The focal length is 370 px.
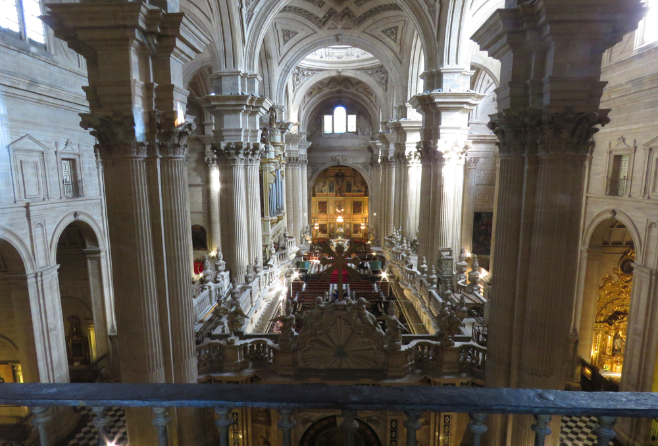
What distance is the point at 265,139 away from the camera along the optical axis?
12898 millimetres

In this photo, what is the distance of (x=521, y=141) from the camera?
521 centimetres

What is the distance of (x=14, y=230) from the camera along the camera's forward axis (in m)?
7.27

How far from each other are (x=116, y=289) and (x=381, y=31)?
48.4 feet

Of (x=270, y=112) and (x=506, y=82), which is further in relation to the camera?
(x=270, y=112)

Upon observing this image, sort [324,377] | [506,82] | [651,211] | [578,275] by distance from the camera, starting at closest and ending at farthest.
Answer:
[506,82]
[324,377]
[651,211]
[578,275]

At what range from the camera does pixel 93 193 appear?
986cm

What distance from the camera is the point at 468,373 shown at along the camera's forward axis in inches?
265

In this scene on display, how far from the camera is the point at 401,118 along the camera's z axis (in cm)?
1600

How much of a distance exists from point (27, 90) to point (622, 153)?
44.0 feet

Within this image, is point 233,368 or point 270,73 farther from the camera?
point 270,73

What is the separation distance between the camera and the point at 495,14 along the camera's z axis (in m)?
4.96

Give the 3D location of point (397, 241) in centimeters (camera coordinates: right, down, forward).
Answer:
(296, 81, 1586)

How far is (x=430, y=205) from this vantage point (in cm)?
1076

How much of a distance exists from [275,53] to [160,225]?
1283 cm

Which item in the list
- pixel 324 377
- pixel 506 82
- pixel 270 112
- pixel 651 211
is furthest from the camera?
pixel 270 112

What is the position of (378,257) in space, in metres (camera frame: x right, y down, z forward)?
(2.83, 1.97, 21.02)

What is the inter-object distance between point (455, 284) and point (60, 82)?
11.2m

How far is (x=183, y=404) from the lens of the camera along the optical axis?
1.59 meters

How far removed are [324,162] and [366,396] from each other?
30.3 m

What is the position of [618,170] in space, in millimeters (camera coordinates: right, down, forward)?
(7225, -1307, 9219)

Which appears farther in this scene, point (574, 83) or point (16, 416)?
point (16, 416)

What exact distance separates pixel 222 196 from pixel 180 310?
6005 mm
